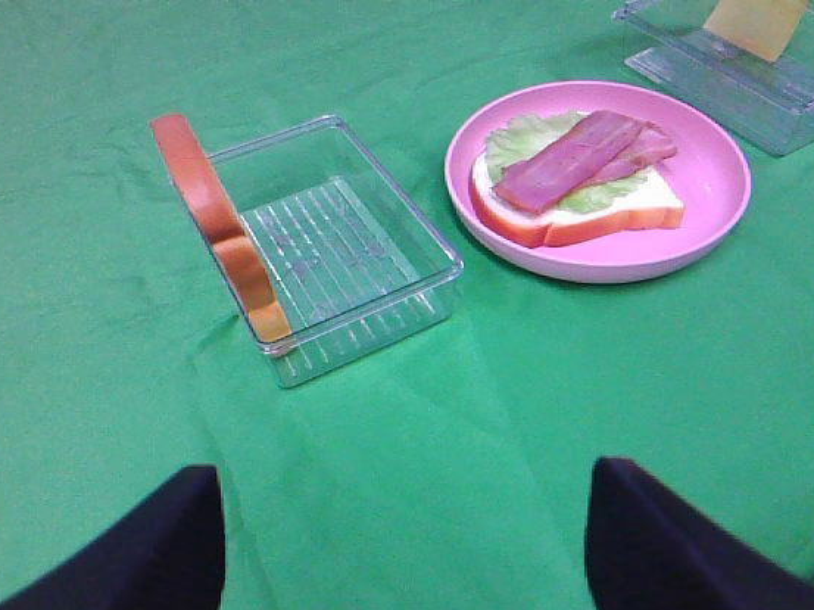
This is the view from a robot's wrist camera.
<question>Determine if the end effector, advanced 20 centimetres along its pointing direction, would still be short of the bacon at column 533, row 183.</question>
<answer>yes</answer>
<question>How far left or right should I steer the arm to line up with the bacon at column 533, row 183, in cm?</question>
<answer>9.7 to the right</answer>
